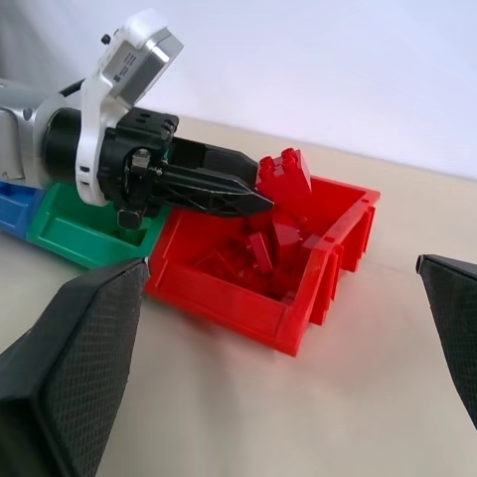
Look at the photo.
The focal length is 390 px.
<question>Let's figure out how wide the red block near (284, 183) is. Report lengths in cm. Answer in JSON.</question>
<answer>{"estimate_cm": 3.5}</answer>
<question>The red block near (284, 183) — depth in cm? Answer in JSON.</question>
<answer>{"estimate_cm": 25.2}</answer>
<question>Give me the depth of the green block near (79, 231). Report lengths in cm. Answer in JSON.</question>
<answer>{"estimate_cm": 30.6}</answer>
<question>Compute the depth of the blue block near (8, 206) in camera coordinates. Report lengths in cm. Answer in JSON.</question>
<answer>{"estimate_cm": 32.2}</answer>
